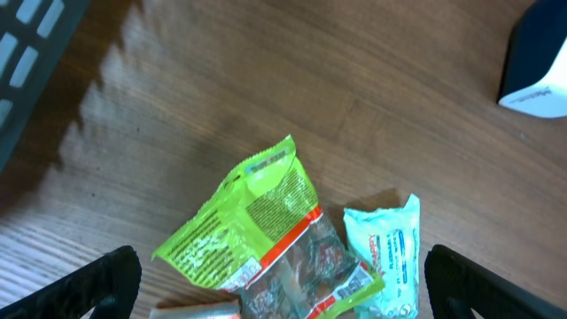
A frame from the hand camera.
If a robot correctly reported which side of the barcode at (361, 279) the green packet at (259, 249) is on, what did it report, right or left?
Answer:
left
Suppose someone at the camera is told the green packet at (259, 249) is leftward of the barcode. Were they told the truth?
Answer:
yes
